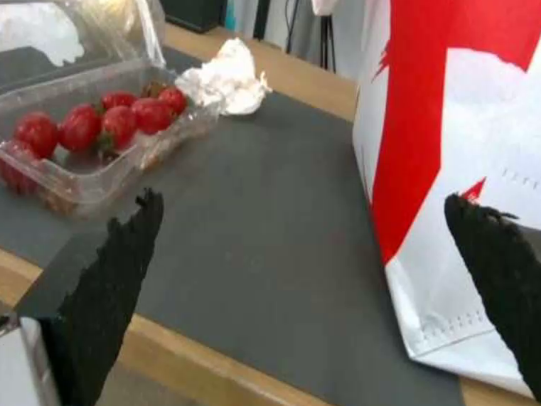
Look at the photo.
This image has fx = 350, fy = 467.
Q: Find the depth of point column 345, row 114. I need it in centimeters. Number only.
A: 58.8
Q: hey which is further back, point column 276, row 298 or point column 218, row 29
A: point column 218, row 29
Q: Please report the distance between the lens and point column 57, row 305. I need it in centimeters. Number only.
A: 7.6
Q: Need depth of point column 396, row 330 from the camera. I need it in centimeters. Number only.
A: 23.5
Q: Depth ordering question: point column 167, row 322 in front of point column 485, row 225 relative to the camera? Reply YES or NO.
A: NO
